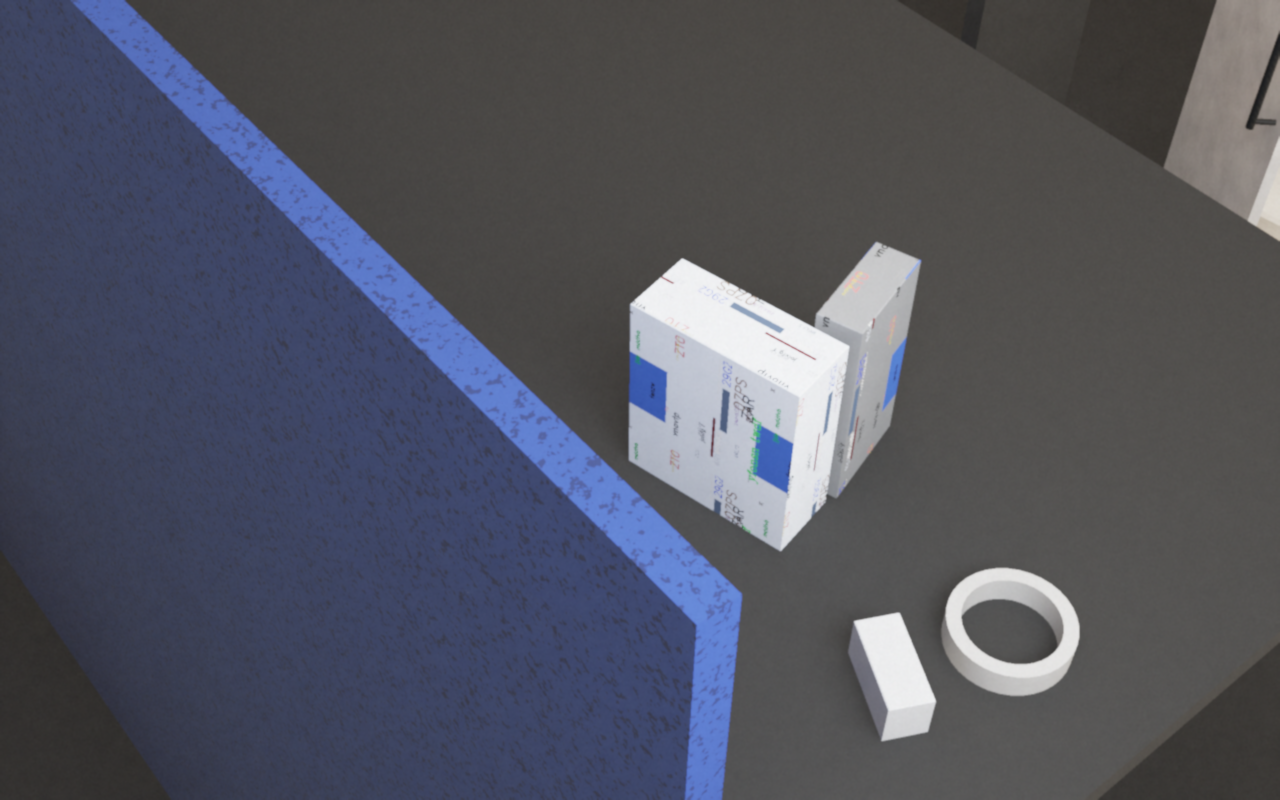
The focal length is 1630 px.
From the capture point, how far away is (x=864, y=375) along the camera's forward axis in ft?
4.044

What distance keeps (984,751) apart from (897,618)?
11.1 centimetres

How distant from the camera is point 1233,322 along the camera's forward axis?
1463 mm

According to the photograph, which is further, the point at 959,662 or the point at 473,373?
the point at 959,662

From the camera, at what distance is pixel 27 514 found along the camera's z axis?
6.361 feet

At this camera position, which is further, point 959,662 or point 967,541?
point 967,541

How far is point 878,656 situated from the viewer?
1.166m

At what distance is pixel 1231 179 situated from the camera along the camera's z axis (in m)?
2.262

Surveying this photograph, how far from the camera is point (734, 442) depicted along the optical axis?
1233 mm

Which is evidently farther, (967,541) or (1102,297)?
(1102,297)

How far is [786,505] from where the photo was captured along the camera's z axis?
4.066ft

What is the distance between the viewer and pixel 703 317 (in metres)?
1.202

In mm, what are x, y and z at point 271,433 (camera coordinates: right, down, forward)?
(-195, 18, 860)

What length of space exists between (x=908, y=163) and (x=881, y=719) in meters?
0.653

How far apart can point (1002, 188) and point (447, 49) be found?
60.0cm

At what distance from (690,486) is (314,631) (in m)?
0.397

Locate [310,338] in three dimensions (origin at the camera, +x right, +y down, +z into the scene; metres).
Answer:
(-0.148, -0.028, 0.728)
